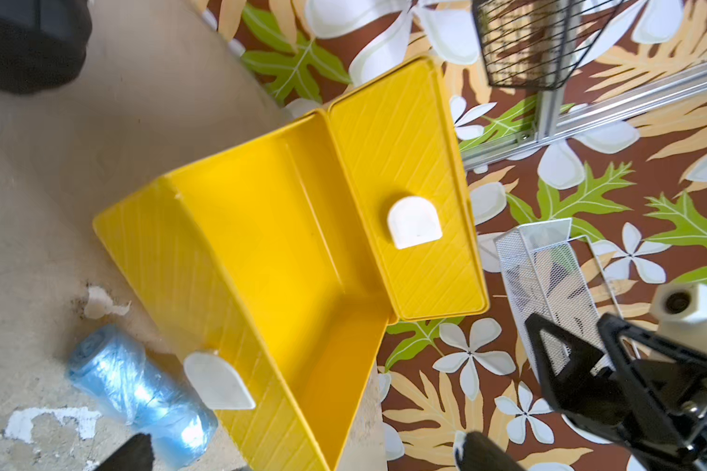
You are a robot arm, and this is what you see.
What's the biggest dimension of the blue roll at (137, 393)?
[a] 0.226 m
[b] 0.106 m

b

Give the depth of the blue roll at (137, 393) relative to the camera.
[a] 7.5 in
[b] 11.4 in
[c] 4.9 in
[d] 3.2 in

a

